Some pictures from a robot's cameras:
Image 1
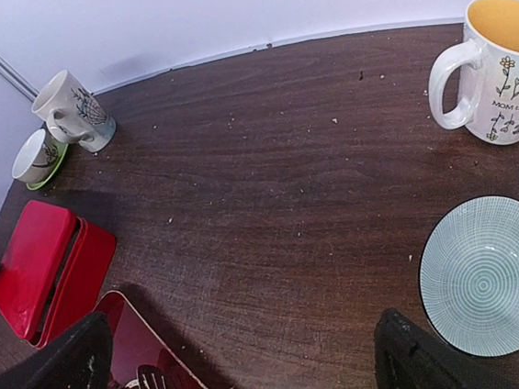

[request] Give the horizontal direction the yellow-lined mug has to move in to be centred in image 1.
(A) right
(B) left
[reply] (B)
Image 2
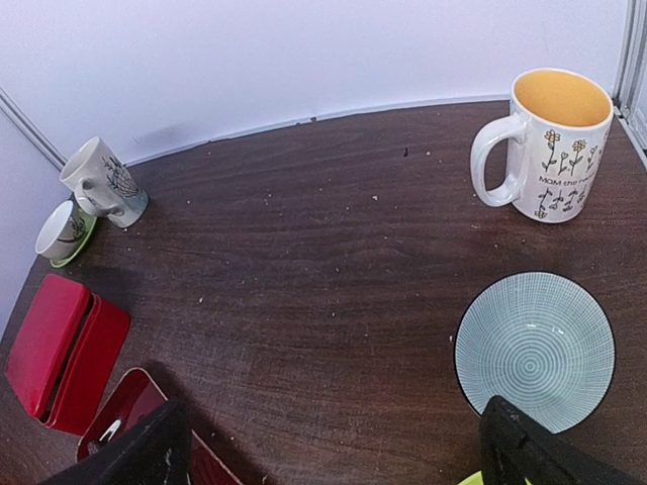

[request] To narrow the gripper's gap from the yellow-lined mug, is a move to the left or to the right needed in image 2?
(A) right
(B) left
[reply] (A)
